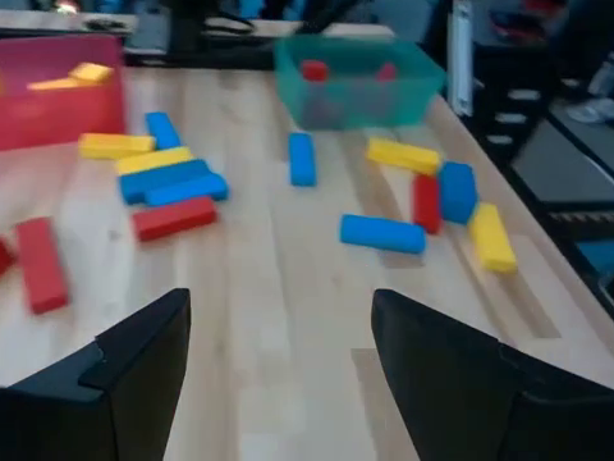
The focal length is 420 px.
> If the gripper must move toward the blue block at (385, 234), should it shift left or right in this view? Format: JSON
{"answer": "right"}
> If every pixel's x is replaced by the image width minus x, which side of the blue block at (385, 234) does the red block at (186, 215) land on, left or right? Format: JSON
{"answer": "right"}
